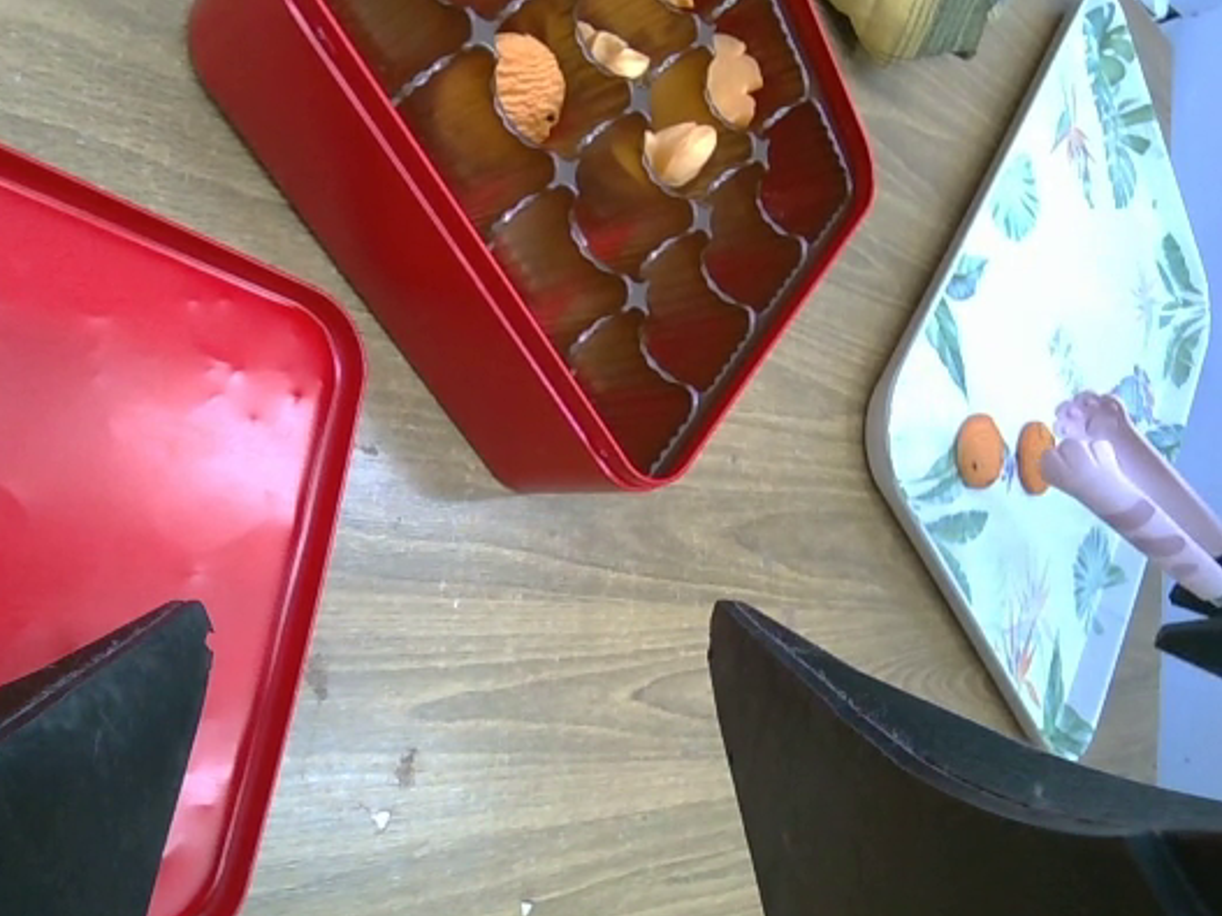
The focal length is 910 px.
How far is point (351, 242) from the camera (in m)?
0.256
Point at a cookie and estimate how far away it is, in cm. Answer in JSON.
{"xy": [982, 444], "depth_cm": 49.5}
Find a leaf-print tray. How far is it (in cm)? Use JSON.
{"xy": [1070, 288], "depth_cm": 58.0}
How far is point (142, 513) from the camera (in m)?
0.236
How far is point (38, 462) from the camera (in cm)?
22.1
